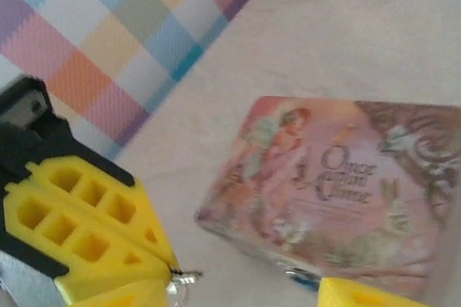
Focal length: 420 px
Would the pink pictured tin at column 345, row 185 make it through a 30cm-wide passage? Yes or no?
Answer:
Yes.
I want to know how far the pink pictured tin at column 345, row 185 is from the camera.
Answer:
0.387m.
